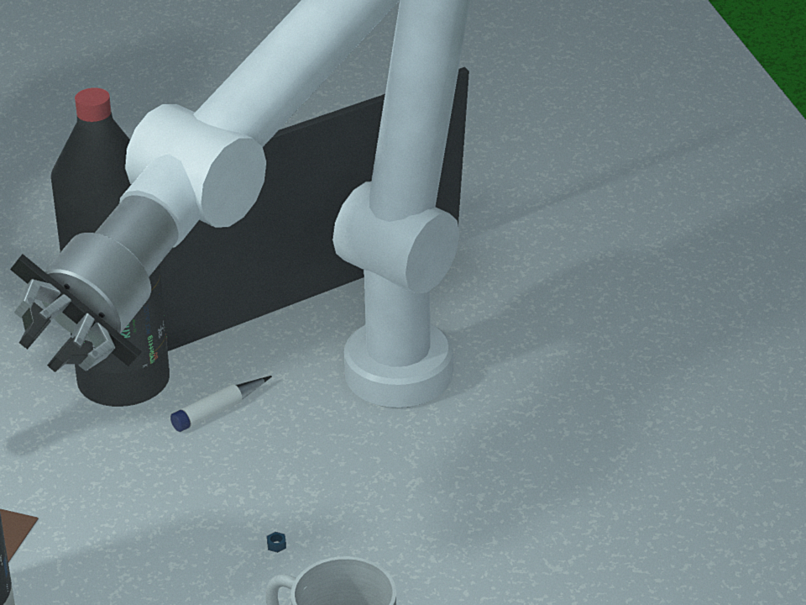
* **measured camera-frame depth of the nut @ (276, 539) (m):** 1.96
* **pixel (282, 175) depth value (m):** 2.12
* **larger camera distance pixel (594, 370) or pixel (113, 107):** pixel (113, 107)
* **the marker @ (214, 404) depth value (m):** 2.09
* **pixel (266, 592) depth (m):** 1.82
